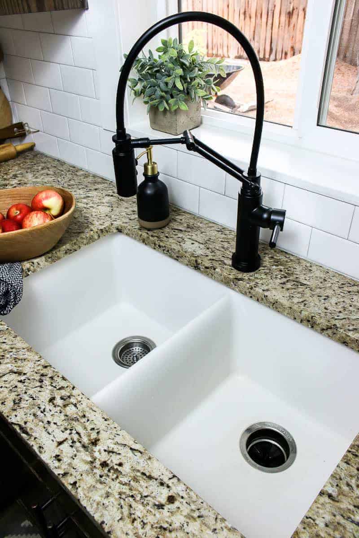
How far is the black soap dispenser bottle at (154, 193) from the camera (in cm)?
119.7
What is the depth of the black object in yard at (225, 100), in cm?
131.6
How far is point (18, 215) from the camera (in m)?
1.141
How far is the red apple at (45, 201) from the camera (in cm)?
116.8
